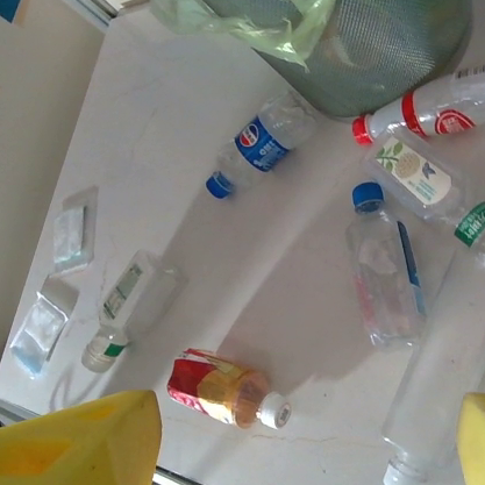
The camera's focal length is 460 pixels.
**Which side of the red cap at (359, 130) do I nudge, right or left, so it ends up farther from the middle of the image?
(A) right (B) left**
B

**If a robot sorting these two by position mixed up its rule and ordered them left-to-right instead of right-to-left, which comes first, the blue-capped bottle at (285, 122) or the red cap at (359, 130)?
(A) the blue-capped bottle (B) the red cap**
A

